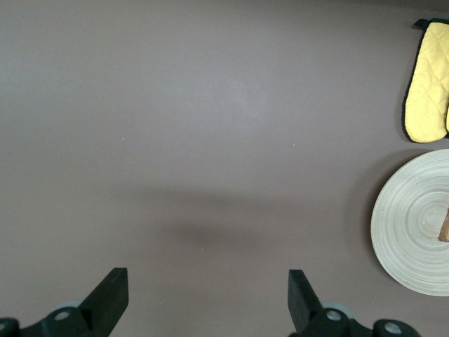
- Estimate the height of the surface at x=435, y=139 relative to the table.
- Its height is 0.015 metres.
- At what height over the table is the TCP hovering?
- I'd estimate 0.392 metres.
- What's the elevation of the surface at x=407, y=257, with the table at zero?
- It's 0.019 metres up.
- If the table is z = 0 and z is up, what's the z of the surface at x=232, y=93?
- It's 0.000 metres up.
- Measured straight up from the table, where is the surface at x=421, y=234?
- It's 0.016 metres up.
